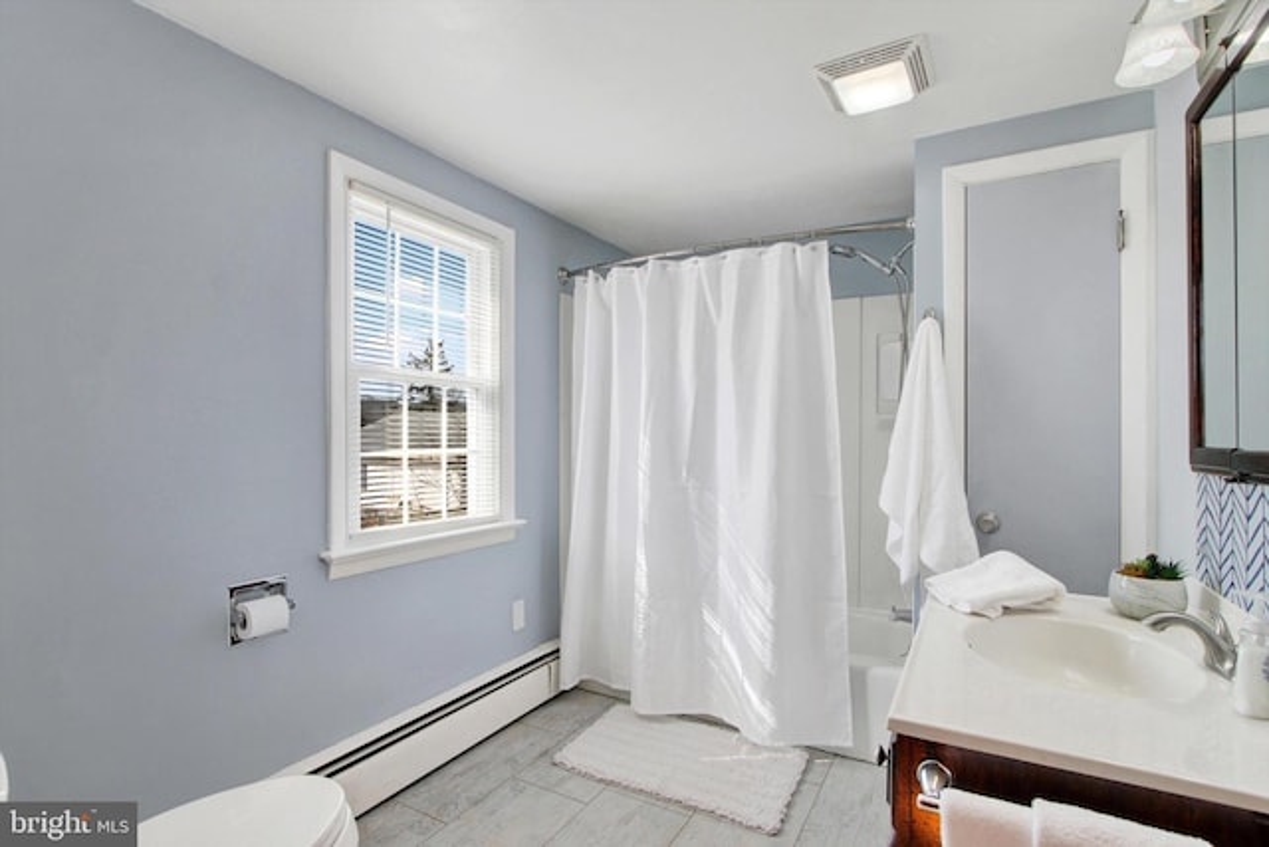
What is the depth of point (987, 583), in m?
1.45
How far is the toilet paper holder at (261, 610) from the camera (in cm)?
168.6
